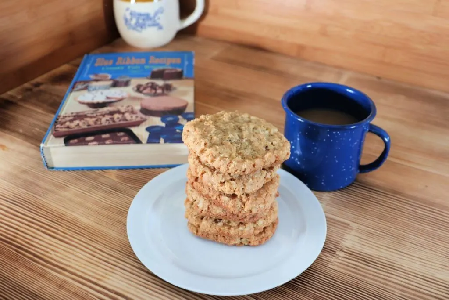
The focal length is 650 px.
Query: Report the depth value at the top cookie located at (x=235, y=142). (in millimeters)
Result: Around 524 mm.
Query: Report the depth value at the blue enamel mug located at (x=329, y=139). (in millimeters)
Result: Around 581 mm.
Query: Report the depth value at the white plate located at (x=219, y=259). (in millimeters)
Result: Around 533 mm.
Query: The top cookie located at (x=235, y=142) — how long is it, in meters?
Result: Around 0.09 m.
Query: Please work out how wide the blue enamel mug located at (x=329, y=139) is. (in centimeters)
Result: Around 9 cm.
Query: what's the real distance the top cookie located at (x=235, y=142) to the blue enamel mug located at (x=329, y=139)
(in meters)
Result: Around 0.10 m.
